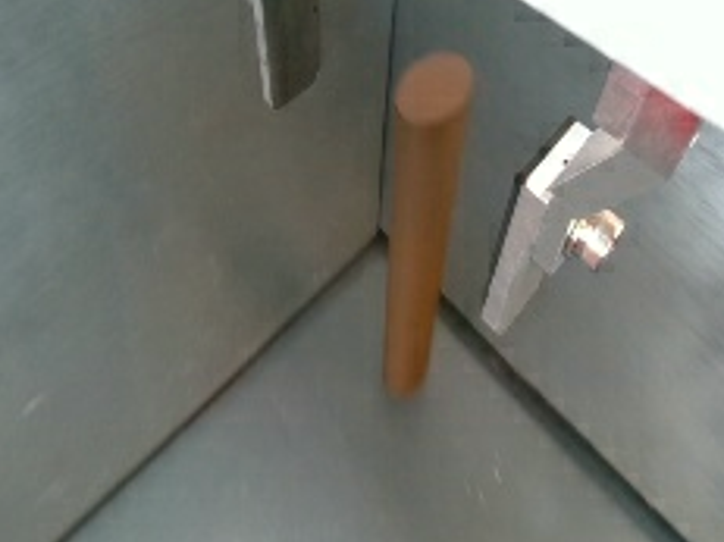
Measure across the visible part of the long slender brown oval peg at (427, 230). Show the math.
True size ~ 14.8 cm
Edges: (421, 384), (435, 56)
Size in pixels = sqrt((435 - 421)**2 + (384 - 56)**2) = 328 px
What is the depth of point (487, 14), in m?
0.30
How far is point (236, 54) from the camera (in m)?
0.28
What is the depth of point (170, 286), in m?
0.27
